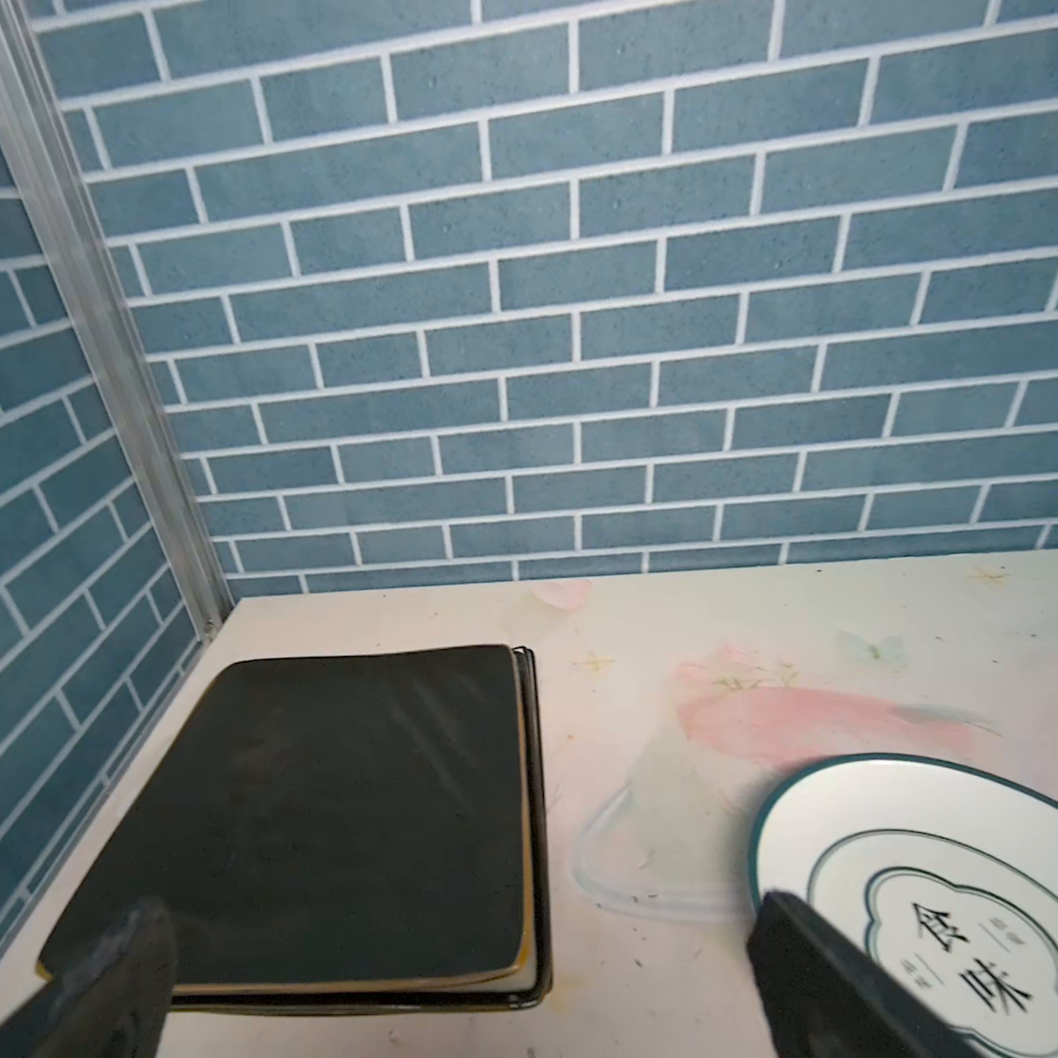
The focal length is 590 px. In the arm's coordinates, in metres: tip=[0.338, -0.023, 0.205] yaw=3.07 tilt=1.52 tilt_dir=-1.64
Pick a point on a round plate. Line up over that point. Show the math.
Round plate: at (1021, 920)
Where the gripper would land: below the image
Gap right in the image ≈ 0.242 m
Gap up in the image ≈ 0.105 m
Image right, in the arm's axes = (cos(yaw), sin(yaw)) = (cos(3.07), sin(3.07)) = (-0.997, 0.072)
Image up, in the arm's axes = (-sin(yaw), cos(yaw)) = (-0.072, -0.997)
Move = gap right * image right + gap up * image up = 0.242 * (-0.997, 0.072) + 0.105 * (-0.072, -0.997) = (-0.249, -0.087) m
New position = tip + move = (0.338, -0.023) + (-0.249, -0.087) = (0.089, -0.110) m
Length of the move = sqrt((-0.249)^2 + (-0.087)^2) = 0.264 m
Already lined up (within 0.02 m)? 0.264 >= 0.02, so no
